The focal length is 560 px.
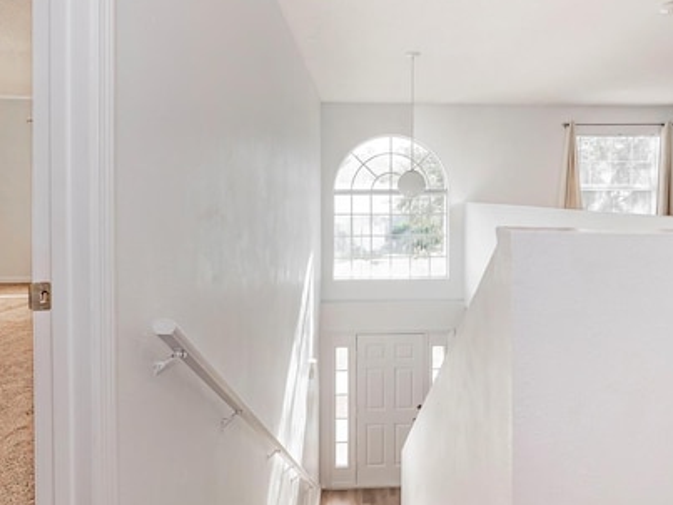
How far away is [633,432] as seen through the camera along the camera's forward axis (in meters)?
1.33

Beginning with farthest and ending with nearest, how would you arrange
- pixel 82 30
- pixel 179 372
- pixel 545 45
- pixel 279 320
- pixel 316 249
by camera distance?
1. pixel 316 249
2. pixel 545 45
3. pixel 279 320
4. pixel 179 372
5. pixel 82 30

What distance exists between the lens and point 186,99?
1.82m

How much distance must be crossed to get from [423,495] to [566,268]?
2053mm

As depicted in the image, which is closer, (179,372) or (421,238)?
(179,372)

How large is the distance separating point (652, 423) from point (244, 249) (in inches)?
69.9

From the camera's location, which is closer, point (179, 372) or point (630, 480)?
point (630, 480)

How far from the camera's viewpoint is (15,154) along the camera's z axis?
7765mm

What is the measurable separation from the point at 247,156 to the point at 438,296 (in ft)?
15.9

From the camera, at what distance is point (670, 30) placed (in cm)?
405

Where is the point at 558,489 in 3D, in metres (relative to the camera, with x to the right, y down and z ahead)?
(0.55, 0.58, 1.33)

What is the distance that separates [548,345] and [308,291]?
161 inches

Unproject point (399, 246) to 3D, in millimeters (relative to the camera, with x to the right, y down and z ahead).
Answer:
(830, -75, 7173)

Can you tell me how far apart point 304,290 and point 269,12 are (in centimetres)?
246

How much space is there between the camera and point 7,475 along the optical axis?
215 centimetres

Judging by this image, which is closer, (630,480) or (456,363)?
(630,480)

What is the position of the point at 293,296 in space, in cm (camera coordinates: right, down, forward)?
(-32, 33, 429)

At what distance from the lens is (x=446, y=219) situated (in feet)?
23.4

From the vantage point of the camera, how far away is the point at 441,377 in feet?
7.18

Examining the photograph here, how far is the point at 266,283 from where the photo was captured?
3.13 metres

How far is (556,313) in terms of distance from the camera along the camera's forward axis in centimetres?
130

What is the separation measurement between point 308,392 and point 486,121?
13.3ft

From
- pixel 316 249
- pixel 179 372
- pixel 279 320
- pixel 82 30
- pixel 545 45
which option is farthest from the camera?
pixel 316 249
